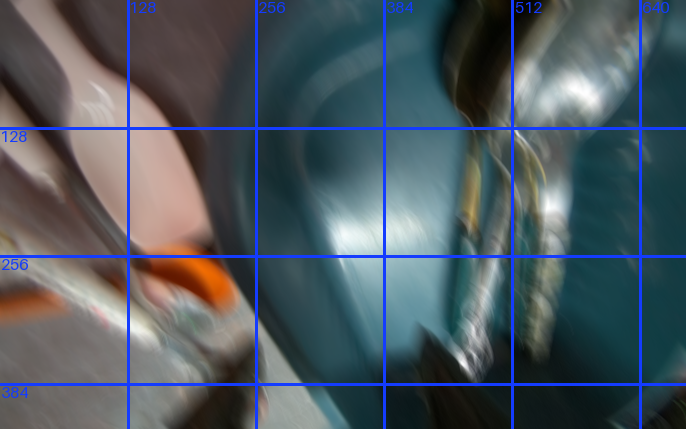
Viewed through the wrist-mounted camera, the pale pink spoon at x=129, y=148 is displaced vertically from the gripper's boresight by seven centimetres up.
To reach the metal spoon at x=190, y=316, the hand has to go left.
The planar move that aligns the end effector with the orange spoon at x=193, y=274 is seven centimetres left and one centimetre up.
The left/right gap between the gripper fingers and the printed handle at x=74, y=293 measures eleven centimetres left.
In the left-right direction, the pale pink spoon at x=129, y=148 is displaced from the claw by eight centimetres left.
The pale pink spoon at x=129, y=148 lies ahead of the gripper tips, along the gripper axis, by three centimetres.
